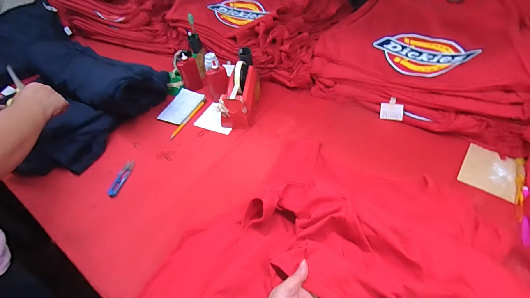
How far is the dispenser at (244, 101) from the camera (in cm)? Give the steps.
Opposite edges: (249, 65), (229, 128)
Actual size ≈ 18.1 cm
Apparent size = √((249 - 229)² + (128 - 65)²) = 66 px
Focal length ≈ 270 px
Depth = focal length · actual size / apparent size = 270 · 18.1 / 66 = 74.0 cm
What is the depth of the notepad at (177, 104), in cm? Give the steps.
Opposite edges: (156, 118), (205, 96)
Actual size ≈ 15.6 cm
Apparent size = √((205 - 156)² + (118 - 96)²) = 54 px
Depth = focal length · actual size / apparent size = 270 · 15.6 / 54 = 78.0 cm
